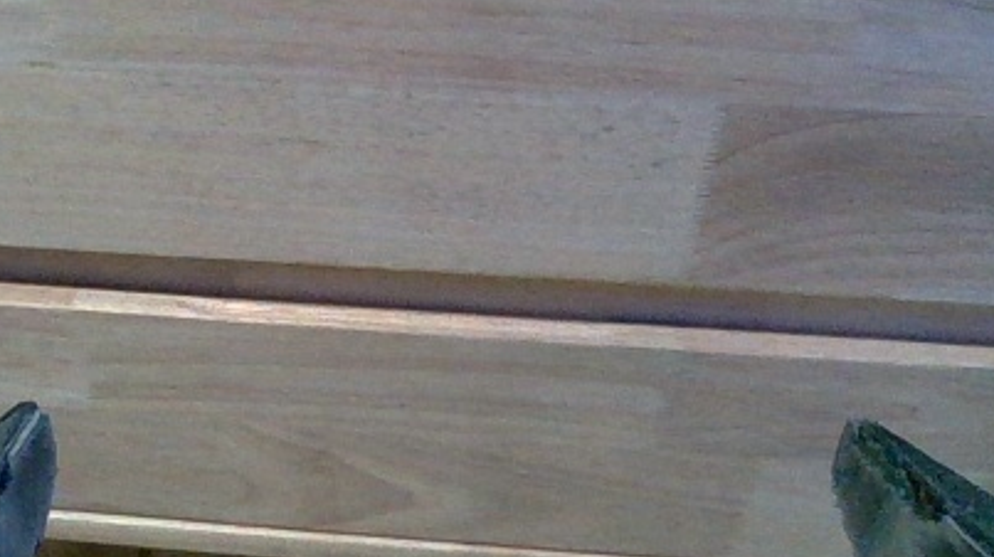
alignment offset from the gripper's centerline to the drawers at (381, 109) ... 0.1 inches right, 2.7 inches down
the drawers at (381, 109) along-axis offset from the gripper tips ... 10.3 inches
